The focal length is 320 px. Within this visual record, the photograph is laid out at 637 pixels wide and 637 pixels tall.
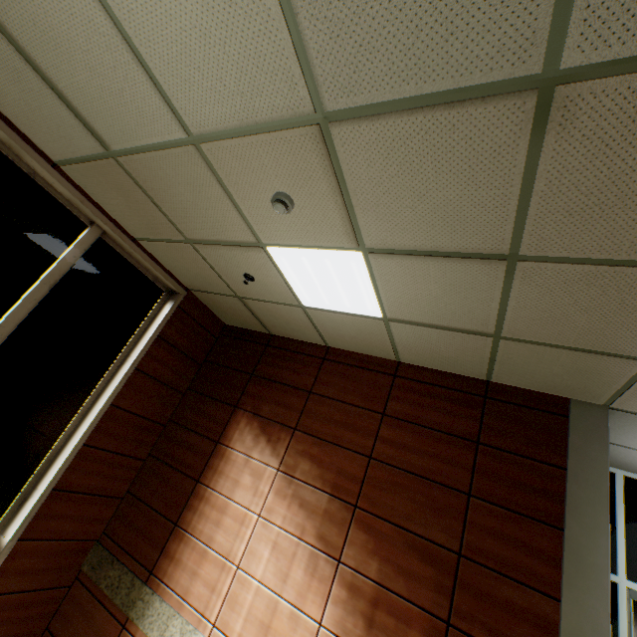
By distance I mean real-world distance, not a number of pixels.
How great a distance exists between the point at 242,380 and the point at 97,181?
2938mm

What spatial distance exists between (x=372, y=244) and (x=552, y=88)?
129 cm

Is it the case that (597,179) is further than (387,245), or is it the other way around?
(387,245)

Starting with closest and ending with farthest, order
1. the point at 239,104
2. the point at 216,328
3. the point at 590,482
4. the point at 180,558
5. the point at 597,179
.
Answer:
the point at 597,179 < the point at 239,104 < the point at 590,482 < the point at 180,558 < the point at 216,328

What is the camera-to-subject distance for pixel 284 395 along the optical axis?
14.1 feet

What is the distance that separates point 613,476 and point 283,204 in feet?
18.0

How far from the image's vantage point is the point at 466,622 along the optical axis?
8.52ft

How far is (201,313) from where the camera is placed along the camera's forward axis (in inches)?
195

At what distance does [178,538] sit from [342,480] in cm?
209

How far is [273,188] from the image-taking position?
89.7 inches

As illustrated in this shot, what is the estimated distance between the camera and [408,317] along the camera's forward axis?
9.97 feet

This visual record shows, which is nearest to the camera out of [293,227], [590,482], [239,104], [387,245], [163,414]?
[239,104]

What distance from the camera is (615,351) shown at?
2363 millimetres

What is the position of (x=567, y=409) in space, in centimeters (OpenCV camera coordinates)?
(247, 90, 315)

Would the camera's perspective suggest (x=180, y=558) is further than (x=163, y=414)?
No

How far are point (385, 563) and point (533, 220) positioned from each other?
10.3 feet

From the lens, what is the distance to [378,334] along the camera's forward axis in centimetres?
359

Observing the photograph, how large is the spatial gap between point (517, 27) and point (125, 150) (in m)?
2.69

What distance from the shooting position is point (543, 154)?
1.45 meters

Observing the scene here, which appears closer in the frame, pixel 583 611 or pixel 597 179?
pixel 597 179

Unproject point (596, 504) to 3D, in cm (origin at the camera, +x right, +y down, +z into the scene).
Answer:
(236, 157, 270)

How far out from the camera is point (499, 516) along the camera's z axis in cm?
289

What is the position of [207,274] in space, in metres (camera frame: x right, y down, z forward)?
(-1.38, -0.55, 3.96)
